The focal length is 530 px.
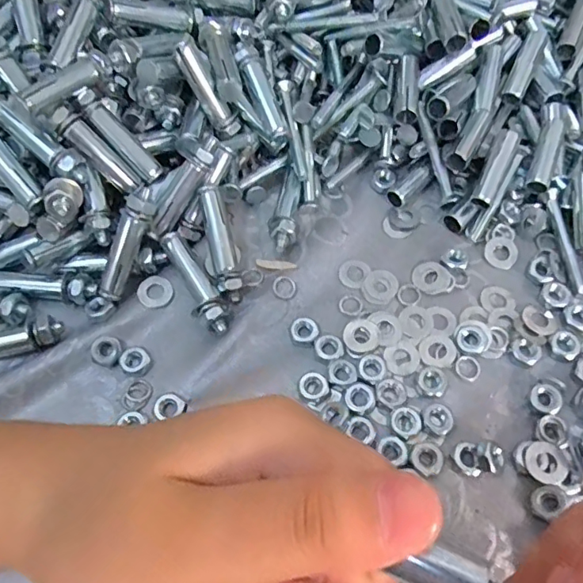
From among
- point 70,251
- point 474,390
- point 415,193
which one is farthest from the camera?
point 415,193

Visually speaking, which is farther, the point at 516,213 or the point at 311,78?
the point at 311,78

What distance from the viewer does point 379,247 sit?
0.270m

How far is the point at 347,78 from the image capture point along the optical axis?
0.947 feet

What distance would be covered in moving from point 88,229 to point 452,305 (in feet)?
0.588

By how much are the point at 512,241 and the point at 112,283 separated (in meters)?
0.200

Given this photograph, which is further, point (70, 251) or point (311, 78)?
point (311, 78)

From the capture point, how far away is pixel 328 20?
29.0 cm

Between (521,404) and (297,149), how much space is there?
16.4cm

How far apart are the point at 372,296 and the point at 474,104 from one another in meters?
0.120

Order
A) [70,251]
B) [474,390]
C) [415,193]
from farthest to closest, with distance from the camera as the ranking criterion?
1. [415,193]
2. [70,251]
3. [474,390]

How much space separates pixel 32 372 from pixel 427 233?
0.664 feet

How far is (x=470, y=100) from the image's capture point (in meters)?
0.282

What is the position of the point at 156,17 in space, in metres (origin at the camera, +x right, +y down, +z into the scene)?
(-0.069, -0.141, 0.270)

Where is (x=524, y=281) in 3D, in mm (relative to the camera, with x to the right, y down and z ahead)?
(115, -5, 259)

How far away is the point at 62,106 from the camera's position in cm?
23.8

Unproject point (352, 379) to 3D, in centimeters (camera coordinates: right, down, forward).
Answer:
(2.7, 3.9, 23.3)

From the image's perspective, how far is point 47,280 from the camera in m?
0.260

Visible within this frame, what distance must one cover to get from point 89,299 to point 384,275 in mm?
144

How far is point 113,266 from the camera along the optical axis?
246 millimetres

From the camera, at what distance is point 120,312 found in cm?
25.3

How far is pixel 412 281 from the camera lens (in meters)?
0.260

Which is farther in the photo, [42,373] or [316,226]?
[316,226]
